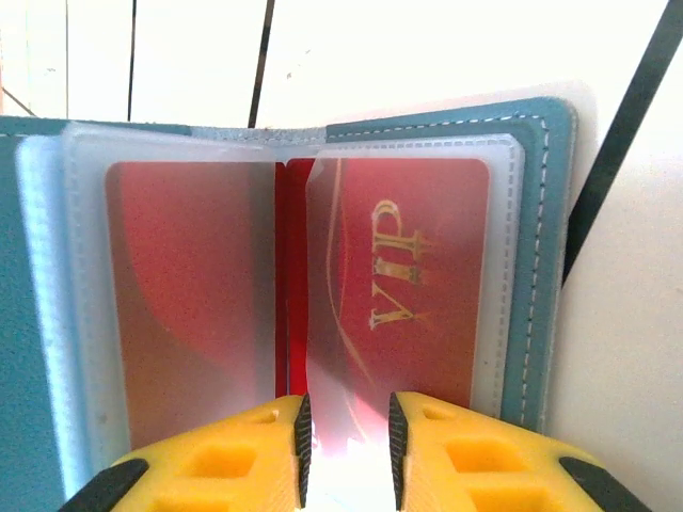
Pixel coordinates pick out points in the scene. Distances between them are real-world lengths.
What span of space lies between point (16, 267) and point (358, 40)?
0.282 ft

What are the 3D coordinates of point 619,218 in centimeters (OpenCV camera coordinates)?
(4.6, -0.7, 6.9)

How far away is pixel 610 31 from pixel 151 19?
6.92 inches

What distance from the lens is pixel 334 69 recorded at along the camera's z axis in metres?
0.109

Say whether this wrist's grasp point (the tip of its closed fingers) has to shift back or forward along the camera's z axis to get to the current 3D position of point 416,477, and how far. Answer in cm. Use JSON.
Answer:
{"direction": "back", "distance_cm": 2.8}

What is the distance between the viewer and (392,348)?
9.5 cm

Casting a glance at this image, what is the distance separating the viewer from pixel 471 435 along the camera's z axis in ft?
0.228

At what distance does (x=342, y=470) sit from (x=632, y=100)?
4.35 inches

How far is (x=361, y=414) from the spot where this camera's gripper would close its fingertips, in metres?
0.015

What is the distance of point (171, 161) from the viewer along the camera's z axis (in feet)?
0.244

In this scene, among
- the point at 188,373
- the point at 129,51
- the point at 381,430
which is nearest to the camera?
the point at 188,373

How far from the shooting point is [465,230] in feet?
0.262

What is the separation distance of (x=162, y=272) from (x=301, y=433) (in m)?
0.040

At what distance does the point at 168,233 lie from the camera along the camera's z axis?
76mm

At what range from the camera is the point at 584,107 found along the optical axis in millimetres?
71

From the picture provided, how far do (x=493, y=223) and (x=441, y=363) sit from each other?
0.100ft

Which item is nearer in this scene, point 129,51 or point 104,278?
point 104,278

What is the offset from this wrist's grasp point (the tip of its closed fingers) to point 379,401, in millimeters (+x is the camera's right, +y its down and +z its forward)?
(7, -1, 8)

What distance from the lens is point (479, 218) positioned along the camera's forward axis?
0.079 metres

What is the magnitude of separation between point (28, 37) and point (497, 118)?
378 millimetres

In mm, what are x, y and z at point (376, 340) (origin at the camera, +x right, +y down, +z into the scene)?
(8, 19, 97)

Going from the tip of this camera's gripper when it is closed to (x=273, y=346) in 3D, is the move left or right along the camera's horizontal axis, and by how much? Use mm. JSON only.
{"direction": "left", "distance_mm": 19}

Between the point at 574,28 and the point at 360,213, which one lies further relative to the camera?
the point at 360,213

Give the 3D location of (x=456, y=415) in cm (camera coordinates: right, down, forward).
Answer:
(2.1, 2.8, 7.7)

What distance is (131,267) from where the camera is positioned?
70 mm

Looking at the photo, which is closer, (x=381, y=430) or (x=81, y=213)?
(x=81, y=213)

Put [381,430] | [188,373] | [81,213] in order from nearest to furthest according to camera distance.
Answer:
[81,213] < [188,373] < [381,430]
